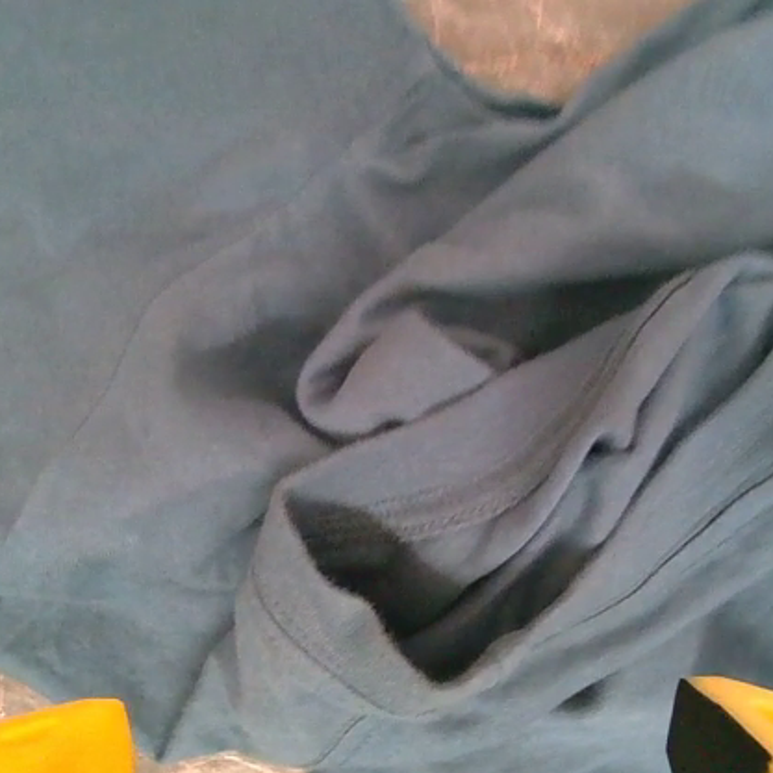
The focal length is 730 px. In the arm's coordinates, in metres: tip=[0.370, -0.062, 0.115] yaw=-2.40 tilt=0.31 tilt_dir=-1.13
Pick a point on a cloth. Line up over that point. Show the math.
Cloth: at (338, 406)
Where the gripper would land: (374, 572)
Error right in the picture ≈ -0.006 m
Error up in the picture ≈ 0.034 m
Picture right, in the arm's axes = (cos(yaw), sin(yaw)) = (cos(-2.40), sin(-2.40)) = (-0.737, -0.675)
Picture up, in the arm's axes = (-sin(yaw), cos(yaw)) = (0.675, -0.737)
Move = error right × picture right + error up × picture up = -0.006 × (-0.737, -0.675) + 0.034 × (0.675, -0.737) = (0.027, -0.021) m
New position = tip + move = (0.370, -0.062) + (0.027, -0.021) = (0.397, -0.083) m
Distance to move = √(0.027² + (-0.021)²) = 0.034 m
Lined up before the move (within 0.02 m)? 0.034 ≥ 0.02, so no
